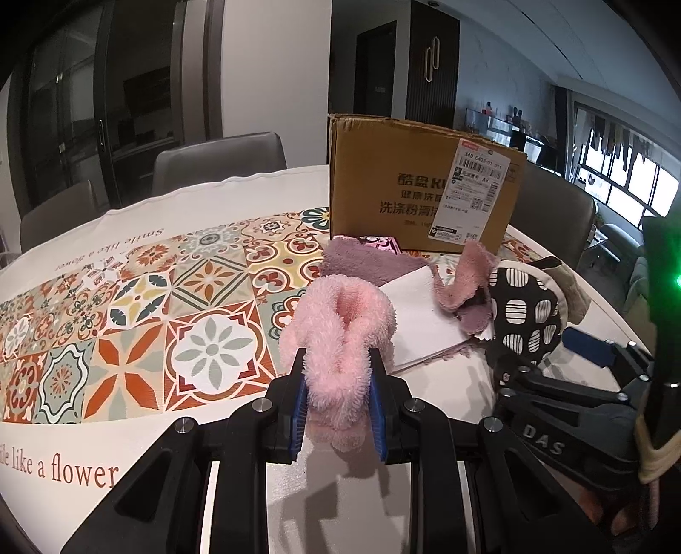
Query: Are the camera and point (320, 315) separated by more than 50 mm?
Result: yes
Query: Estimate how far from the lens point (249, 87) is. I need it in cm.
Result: I'd estimate 100 cm.
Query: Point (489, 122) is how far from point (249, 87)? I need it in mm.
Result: My estimate is 2845 mm.
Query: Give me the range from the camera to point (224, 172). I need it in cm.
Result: Point (224, 172) sits about 58 cm away.
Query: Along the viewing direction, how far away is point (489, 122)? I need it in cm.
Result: 232 cm or so.
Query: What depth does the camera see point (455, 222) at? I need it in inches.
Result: The depth is 11 in.
